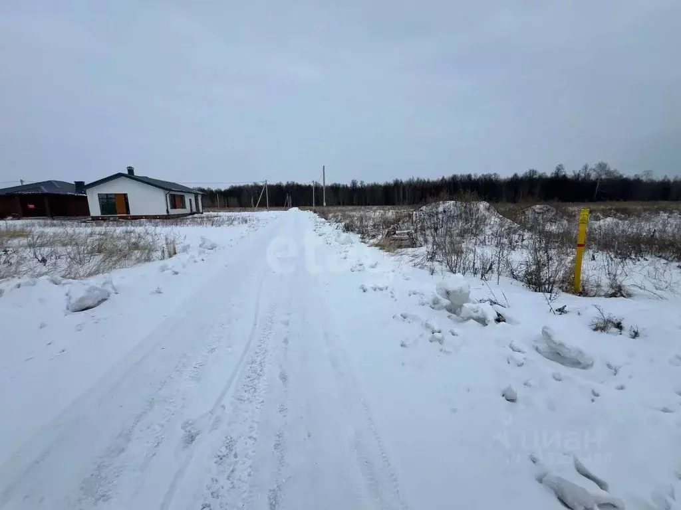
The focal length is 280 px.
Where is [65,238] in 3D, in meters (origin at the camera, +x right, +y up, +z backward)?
(-11.20, 0.66, -11.52)

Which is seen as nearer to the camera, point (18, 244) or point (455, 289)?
point (455, 289)

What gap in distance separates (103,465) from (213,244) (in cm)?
918

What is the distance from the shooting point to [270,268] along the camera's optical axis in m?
7.77

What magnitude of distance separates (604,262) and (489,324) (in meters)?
6.12

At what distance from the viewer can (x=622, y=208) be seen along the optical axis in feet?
79.6

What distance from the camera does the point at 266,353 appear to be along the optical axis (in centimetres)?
357

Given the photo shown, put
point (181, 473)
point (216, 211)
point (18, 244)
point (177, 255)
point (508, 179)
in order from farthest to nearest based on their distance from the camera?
point (508, 179)
point (216, 211)
point (18, 244)
point (177, 255)
point (181, 473)

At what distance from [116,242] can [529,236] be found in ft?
53.9

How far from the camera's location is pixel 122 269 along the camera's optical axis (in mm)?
7199

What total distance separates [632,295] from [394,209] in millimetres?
21533

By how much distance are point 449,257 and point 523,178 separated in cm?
6647

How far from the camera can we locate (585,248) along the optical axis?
9.18 m

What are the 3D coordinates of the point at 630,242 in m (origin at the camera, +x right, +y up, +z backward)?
(8.91, 0.38, -8.70)

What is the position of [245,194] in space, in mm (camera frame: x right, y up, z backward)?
(-26657, 16930, -79562)

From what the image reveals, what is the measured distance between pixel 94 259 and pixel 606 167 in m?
109

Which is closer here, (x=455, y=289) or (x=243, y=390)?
(x=243, y=390)

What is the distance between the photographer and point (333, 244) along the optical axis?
11.9 metres

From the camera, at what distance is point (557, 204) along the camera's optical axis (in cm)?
2200

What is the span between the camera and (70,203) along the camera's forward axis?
109ft

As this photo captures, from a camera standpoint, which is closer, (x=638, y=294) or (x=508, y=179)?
(x=638, y=294)

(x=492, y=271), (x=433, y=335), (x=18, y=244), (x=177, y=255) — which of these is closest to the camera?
(x=433, y=335)

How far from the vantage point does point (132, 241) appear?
11.4 metres
